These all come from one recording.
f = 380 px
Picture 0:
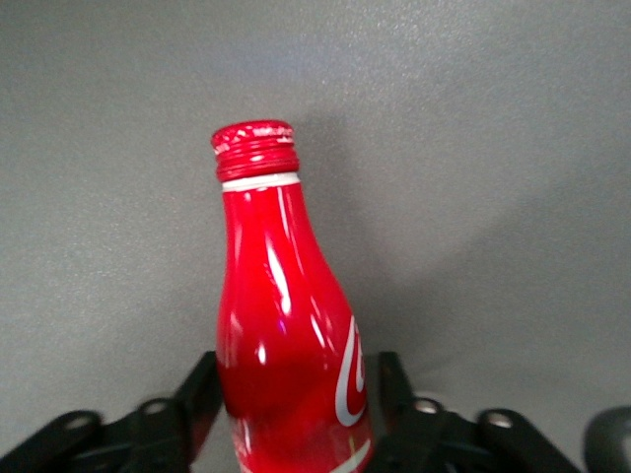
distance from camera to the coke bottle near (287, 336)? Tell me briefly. 11.6 centimetres or so.
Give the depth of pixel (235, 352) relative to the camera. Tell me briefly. Depth: 12.1 centimetres.
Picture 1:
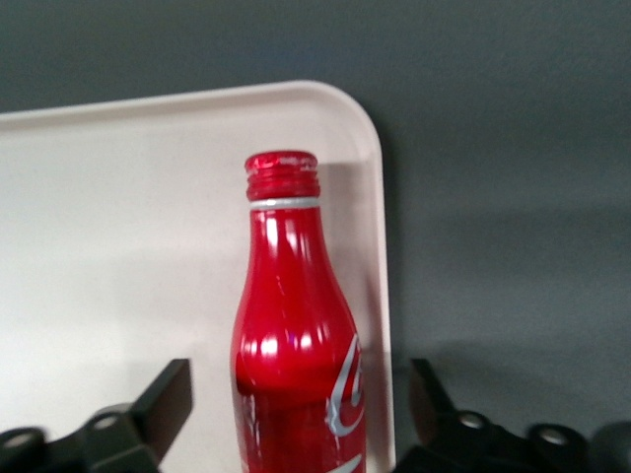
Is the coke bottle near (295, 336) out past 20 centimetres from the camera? no
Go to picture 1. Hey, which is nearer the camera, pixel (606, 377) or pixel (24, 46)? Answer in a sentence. Pixel (606, 377) is the nearer one.
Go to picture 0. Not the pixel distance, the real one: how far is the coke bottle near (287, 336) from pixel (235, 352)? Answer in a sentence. My estimate is 1.9 centimetres.
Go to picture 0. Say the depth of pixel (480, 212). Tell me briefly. Roughly 15.5 centimetres.
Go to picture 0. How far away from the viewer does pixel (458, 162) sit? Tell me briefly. About 15.3 centimetres from the camera.
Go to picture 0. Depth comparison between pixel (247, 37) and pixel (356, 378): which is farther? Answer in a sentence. Pixel (247, 37) sits farther back.
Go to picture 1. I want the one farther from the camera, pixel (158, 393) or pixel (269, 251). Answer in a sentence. Pixel (269, 251) is more distant.
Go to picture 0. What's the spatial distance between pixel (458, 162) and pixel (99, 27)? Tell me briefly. Roughly 15.5 centimetres in a straight line.
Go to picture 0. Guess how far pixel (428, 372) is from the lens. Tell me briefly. Looks like 16.4 centimetres.
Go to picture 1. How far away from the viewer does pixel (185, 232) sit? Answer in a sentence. The camera is 18.7 centimetres from pixel (185, 232).
